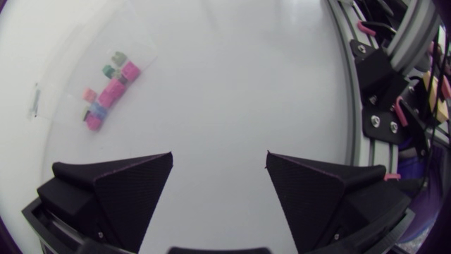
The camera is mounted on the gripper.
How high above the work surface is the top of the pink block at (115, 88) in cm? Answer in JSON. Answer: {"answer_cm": 3.0}
